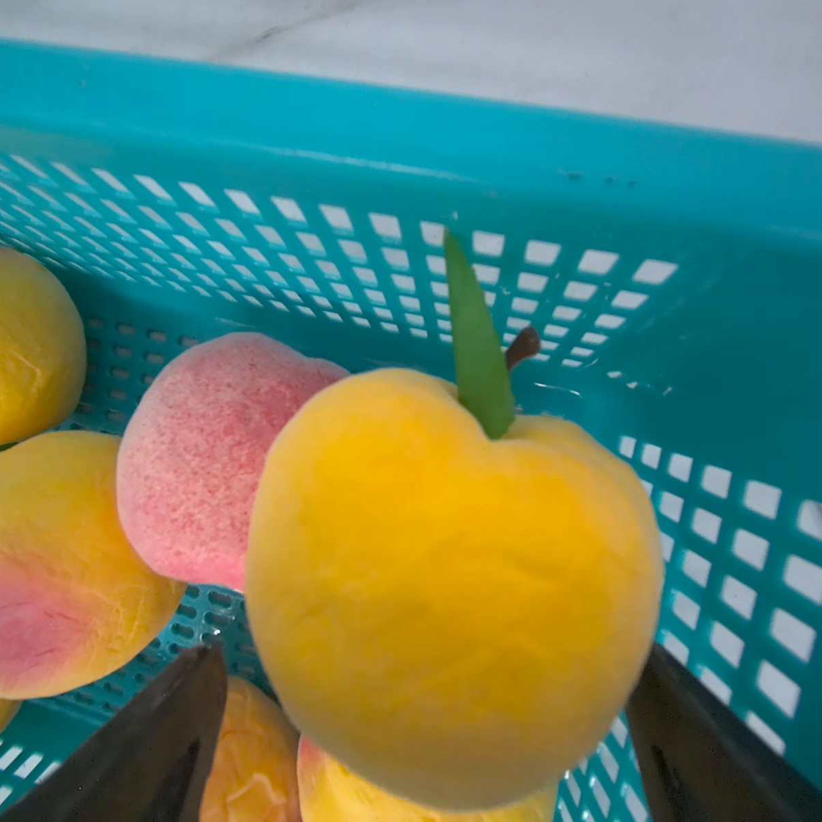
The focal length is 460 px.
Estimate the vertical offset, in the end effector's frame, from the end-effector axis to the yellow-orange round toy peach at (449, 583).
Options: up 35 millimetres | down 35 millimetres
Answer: up 35 millimetres
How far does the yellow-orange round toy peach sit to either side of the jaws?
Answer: right 4 millimetres
